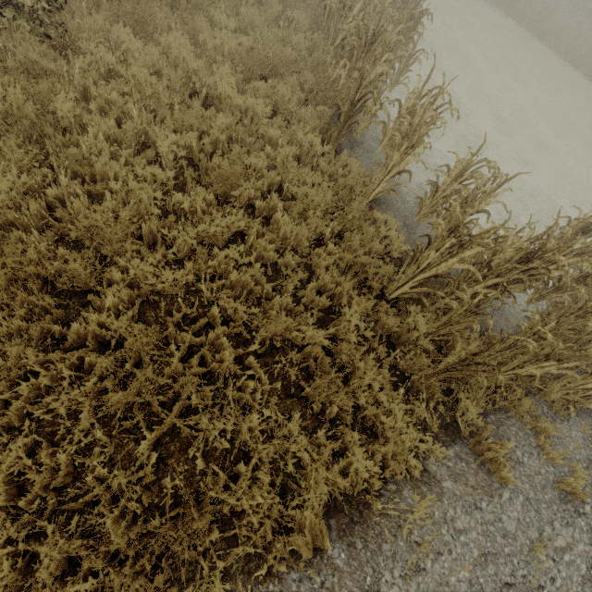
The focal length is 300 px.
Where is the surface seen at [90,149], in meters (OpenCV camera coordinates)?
(-2.82, -2.01, 4.06)

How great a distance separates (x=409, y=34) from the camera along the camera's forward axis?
9.25m

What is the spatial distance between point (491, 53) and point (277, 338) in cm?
2434

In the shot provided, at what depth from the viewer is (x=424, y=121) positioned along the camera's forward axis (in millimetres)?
5957

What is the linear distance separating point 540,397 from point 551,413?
259 mm

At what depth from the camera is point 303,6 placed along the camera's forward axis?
8.89m

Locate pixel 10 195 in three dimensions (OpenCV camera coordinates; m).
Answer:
(-3.14, -1.10, 3.26)

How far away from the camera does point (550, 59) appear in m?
23.7

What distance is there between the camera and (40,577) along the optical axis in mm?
2225

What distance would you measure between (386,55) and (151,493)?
8.67 m

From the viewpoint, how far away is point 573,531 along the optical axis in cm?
349

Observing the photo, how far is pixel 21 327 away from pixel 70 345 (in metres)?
0.43

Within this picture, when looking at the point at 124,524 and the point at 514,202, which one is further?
the point at 514,202

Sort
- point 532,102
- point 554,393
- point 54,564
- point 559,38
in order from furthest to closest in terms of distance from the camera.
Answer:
point 559,38 → point 532,102 → point 554,393 → point 54,564

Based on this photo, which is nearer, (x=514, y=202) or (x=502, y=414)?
(x=502, y=414)

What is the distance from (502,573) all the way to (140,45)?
8891 mm

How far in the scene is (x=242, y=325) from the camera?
3707 millimetres

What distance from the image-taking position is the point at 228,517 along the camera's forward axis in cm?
292

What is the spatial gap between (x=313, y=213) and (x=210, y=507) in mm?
4132

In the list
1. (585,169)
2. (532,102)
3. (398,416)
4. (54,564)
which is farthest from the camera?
(532,102)

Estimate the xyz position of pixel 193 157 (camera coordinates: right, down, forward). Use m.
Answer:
(-1.71, -2.31, 4.95)

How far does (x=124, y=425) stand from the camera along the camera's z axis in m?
2.87
